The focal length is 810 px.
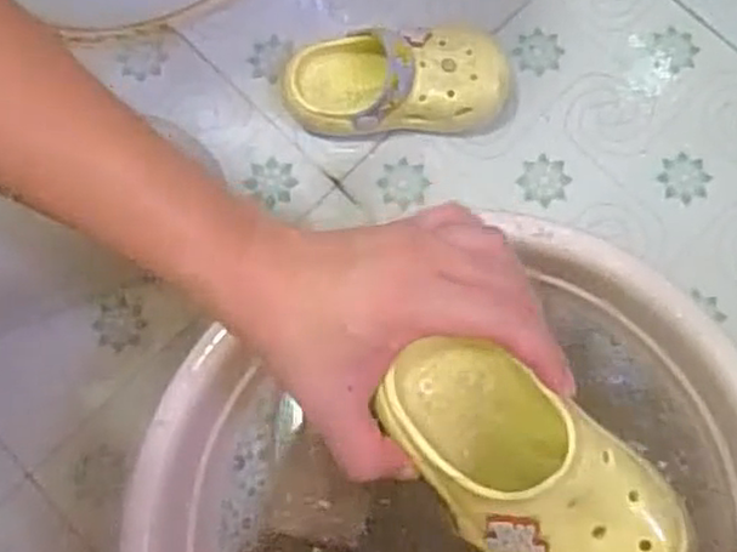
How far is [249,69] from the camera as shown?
651 mm

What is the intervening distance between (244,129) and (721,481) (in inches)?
16.67

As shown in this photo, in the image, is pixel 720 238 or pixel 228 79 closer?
pixel 720 238

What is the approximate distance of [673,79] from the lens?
61.1 centimetres

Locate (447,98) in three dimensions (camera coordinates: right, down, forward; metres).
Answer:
(0.057, -0.129, 0.584)

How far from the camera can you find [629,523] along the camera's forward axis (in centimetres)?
34.7

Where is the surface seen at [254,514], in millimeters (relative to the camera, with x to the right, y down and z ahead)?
(-67, 142, 507)

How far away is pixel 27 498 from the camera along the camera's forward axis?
23.84 inches

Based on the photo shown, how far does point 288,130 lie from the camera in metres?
0.639

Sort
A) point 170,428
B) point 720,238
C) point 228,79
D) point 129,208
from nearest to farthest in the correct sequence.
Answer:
point 129,208 → point 170,428 → point 720,238 → point 228,79

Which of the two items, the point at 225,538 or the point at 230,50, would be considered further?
the point at 230,50

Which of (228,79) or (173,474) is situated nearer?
(173,474)

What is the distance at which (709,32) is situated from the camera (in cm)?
61.4

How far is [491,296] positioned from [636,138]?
0.317m

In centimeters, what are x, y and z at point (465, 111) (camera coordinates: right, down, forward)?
(7.2, -12.2, 59.3)

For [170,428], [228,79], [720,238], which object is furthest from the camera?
[228,79]

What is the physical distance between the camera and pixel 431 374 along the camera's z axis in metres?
0.385

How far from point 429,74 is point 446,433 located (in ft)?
0.968

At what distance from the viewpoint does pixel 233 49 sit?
2.138ft

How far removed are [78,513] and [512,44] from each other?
1.542 feet

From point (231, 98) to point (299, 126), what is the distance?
0.205ft

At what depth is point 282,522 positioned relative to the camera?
0.506m

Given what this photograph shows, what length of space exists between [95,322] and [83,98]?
1.058ft
